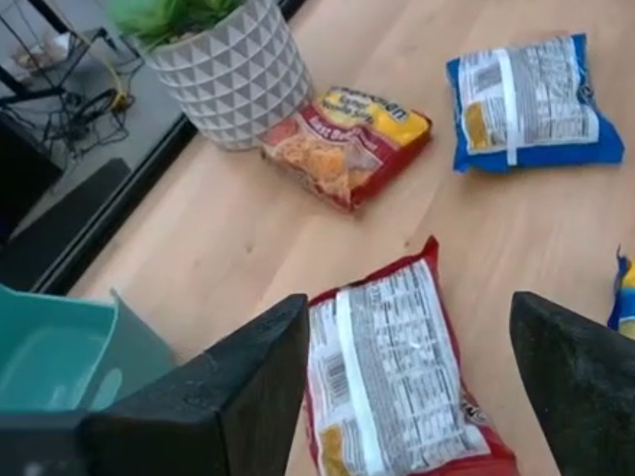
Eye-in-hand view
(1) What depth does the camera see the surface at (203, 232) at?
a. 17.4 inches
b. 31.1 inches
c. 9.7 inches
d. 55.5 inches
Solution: a. 17.4 inches
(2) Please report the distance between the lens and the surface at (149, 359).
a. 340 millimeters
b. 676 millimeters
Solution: a. 340 millimeters
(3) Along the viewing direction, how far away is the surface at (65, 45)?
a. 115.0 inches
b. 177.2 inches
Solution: a. 115.0 inches
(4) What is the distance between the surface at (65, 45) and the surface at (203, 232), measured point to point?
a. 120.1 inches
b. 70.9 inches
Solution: a. 120.1 inches
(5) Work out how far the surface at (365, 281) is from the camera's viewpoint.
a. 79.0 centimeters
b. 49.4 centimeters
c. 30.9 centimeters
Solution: c. 30.9 centimeters
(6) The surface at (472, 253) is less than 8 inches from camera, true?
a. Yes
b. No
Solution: b. No
